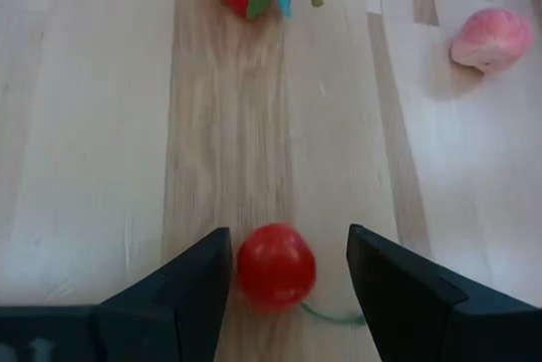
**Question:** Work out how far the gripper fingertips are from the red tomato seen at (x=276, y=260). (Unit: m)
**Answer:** about 0.014 m

